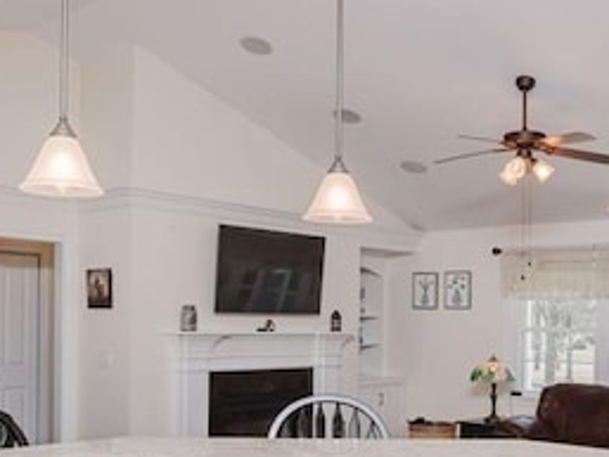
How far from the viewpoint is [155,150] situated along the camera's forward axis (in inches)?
260

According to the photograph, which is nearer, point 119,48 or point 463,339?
point 119,48

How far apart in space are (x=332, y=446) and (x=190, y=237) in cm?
440

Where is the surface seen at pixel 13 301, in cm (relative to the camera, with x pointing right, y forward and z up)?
(-241, 733, -63)

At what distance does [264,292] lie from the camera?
23.5 ft

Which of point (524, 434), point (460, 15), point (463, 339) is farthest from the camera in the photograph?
point (463, 339)

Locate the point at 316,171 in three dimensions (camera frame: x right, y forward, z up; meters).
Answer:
(0.11, 7.69, 0.48)

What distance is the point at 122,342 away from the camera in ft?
21.0

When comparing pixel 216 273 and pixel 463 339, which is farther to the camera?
pixel 463 339

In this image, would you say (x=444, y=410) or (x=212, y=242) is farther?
(x=444, y=410)

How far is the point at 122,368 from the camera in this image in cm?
639

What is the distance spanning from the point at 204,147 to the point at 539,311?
3.32 m

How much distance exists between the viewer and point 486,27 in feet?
16.8

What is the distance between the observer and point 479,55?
5401 millimetres

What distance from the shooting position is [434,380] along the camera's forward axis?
8311 millimetres

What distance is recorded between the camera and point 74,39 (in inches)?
261

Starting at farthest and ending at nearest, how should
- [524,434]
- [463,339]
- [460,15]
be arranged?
[463,339]
[524,434]
[460,15]

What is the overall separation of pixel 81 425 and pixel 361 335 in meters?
3.04

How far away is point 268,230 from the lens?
7238mm

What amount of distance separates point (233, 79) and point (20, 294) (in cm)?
260

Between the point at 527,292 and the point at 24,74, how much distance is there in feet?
14.8

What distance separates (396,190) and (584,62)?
2.72 metres

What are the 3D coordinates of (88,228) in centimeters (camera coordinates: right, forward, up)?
(-165, 683, -2)
